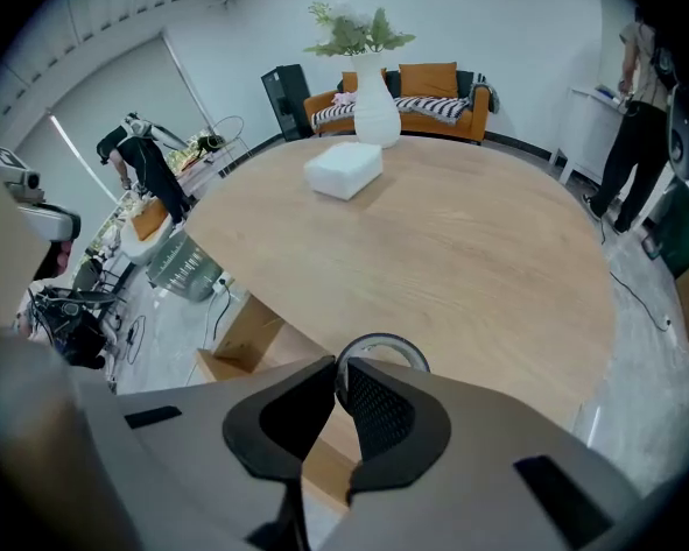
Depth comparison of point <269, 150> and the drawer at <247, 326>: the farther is point <269, 150>.
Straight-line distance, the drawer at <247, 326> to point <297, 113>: 104 inches.
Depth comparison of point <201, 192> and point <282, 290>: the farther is point <201, 192>.
